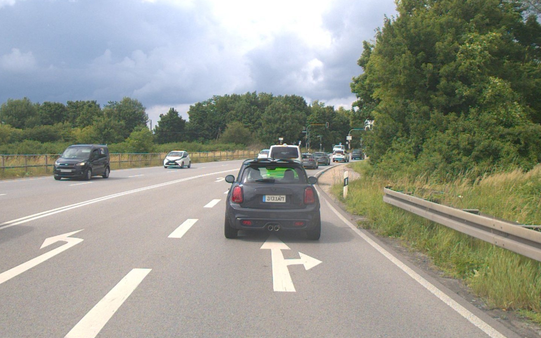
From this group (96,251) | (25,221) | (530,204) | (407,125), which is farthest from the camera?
(407,125)

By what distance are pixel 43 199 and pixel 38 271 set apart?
11440 millimetres

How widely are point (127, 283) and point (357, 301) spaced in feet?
8.72

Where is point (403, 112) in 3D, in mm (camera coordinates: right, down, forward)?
(6173, -2516, 28434)

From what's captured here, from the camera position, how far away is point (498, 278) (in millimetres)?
6939

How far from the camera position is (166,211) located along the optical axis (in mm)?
15549

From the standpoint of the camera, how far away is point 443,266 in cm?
849

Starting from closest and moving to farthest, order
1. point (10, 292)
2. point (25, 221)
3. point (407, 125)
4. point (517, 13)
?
point (10, 292), point (25, 221), point (407, 125), point (517, 13)

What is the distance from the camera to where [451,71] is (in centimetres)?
2637

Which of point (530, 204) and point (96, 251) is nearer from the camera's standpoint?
point (96, 251)

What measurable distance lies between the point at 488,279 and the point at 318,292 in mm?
1923

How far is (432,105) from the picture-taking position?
28.6m

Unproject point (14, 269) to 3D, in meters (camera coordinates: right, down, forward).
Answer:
(-3.29, 1.24, 7.64)

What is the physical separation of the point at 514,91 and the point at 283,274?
2460 cm

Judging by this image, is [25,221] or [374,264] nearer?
[374,264]

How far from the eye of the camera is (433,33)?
27.3 meters

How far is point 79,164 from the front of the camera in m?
30.5

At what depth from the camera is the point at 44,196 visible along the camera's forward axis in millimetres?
20146

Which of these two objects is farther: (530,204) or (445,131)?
(445,131)

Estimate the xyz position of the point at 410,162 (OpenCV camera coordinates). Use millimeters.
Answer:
(5594, -264, 24433)

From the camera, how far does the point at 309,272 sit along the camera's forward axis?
7.98 metres

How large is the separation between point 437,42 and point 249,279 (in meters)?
22.7

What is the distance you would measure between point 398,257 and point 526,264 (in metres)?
2.59
